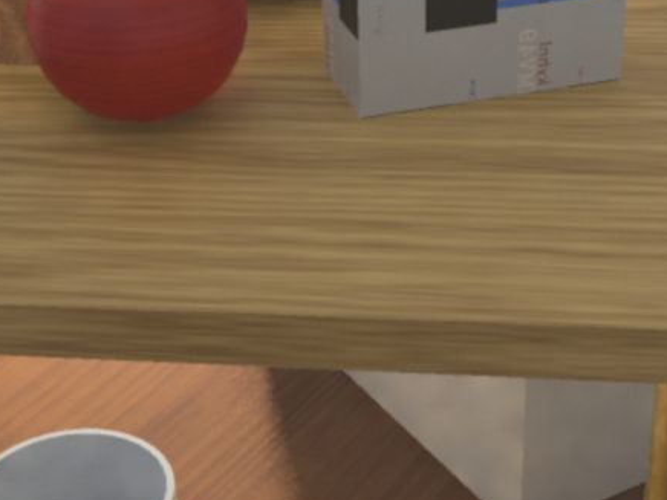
### What's the z-distance of the spot at (97,308) from the camera, in inches? Round it. Return JSON.
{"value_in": 14}

### Measure the spot at (577,288) to the spot at (97,308), straight line. (in inches) Round it. Return JSON.
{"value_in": 4}

### How far apart, point to point, are the spot at (14,468) and the spot at (583,98), in inches? Round it. Return JSON.
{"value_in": 13}

### does the spot at (52,447) sit closer to the lens than the spot at (577,288) does
Return JSON.
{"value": false}

### ok so the spot at (42,424) and the spot at (118,482), which one is further away from the camera in this shot
Return JSON.
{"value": "spot at (42,424)"}

